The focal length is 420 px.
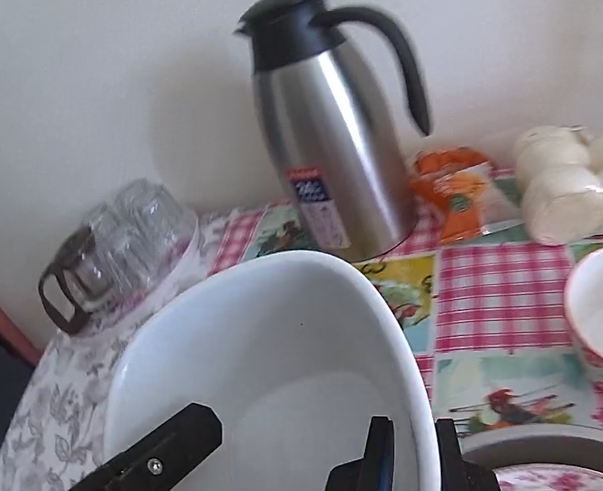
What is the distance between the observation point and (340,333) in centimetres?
13.8

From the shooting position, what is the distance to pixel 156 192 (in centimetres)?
58.6

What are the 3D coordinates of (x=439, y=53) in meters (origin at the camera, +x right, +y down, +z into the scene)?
(0.145, -0.230, 0.436)

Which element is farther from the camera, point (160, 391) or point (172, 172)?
point (172, 172)

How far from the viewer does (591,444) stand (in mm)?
165

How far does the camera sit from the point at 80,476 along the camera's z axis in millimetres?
373

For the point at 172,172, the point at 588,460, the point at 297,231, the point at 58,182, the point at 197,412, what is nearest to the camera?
the point at 197,412

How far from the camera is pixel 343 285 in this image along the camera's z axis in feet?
0.404

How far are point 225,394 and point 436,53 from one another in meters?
0.435

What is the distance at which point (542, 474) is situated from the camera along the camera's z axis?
17.0 centimetres

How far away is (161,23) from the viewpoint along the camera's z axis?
0.507 m

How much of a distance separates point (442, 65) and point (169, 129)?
399 mm

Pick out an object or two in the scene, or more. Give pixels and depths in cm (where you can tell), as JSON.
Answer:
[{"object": "clustered glasses", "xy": [139, 225]}, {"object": "white bowl", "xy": [262, 370], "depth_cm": 16.3}, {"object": "steel thermos jug", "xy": [329, 144], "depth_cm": 37.0}]

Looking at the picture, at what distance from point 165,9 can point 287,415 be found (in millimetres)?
548

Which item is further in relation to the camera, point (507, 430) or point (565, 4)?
point (565, 4)

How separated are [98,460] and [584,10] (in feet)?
2.363

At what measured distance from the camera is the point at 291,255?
13.5 cm

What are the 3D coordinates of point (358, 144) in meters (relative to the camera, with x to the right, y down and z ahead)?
(0.048, -0.092, 0.373)
